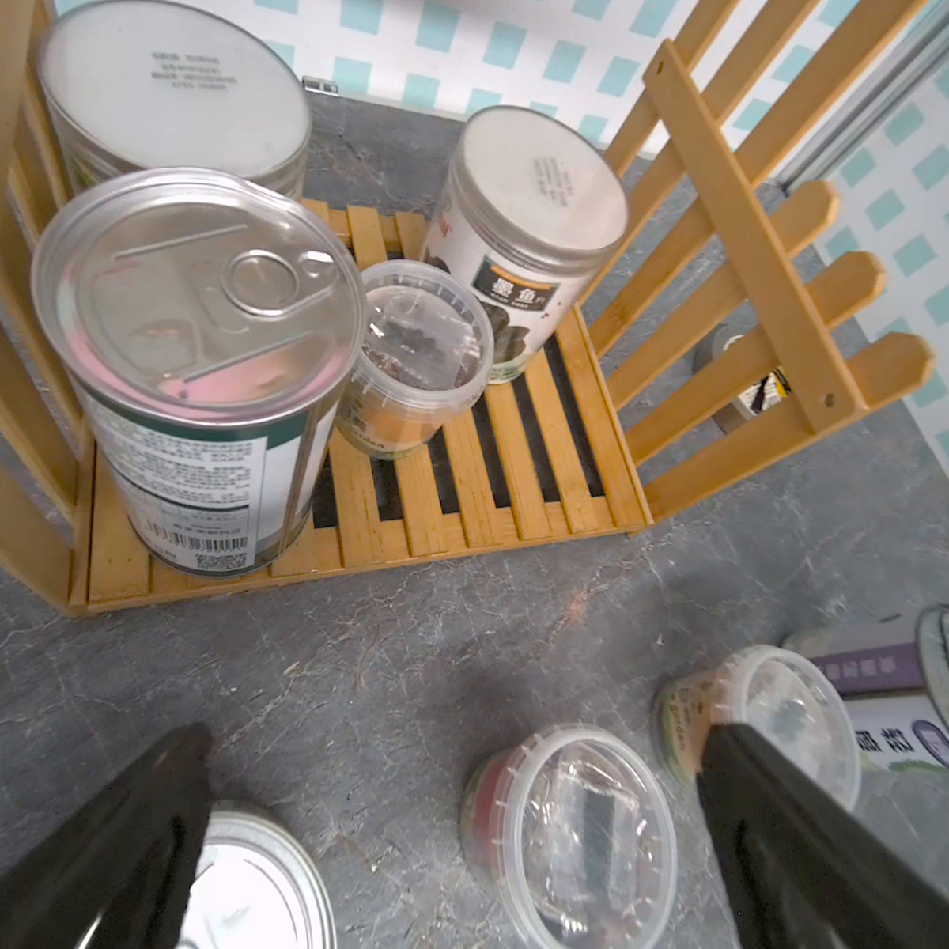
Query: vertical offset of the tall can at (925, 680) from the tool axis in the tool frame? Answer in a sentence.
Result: The TCP, moving up or down in gripper coordinates to center on the tall can at (925, 680), needs to go 113 mm down.
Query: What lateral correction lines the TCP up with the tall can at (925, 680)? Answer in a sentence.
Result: With respect to the gripper tips, the lateral displacement of the tall can at (925, 680) is 225 mm right.
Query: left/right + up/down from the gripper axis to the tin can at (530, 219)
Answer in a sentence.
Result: The alignment correction needed for the tin can at (530, 219) in the gripper frame is 33 mm right and 72 mm up.
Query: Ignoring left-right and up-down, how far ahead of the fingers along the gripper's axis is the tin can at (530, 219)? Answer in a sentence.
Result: Ignoring sideways offset, the tin can at (530, 219) is ahead of the fingertips along the tool axis by 178 mm.
